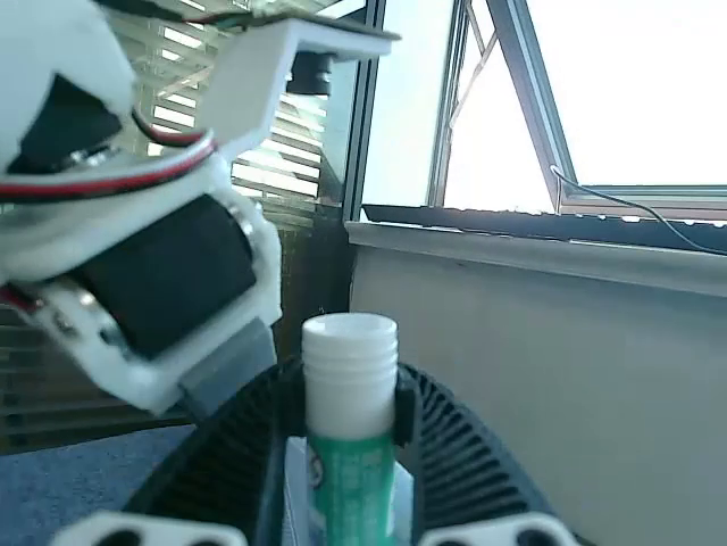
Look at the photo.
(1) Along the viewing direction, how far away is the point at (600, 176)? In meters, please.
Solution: around 0.934 m
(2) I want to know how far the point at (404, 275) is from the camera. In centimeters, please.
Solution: around 65.9 cm
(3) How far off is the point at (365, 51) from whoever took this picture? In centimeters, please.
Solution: around 13.9 cm
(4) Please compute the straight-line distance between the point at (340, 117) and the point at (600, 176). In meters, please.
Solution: around 0.508 m
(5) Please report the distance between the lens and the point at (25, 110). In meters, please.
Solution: around 0.088 m
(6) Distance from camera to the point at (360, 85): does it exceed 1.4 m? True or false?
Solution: false
